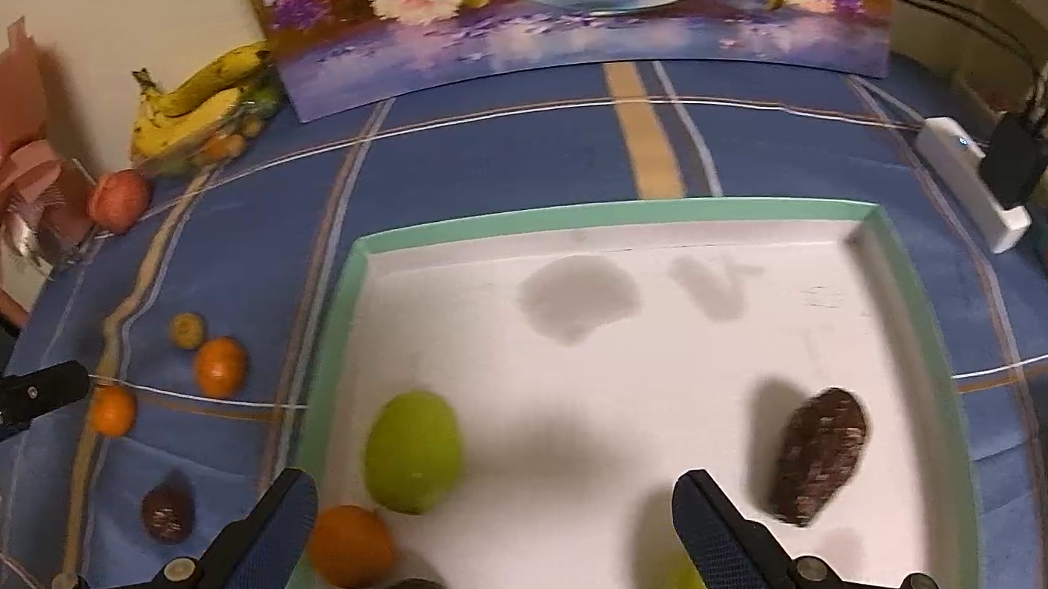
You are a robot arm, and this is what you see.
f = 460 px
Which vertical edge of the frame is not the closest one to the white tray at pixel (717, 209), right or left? Left.
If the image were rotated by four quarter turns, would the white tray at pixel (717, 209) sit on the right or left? Right.
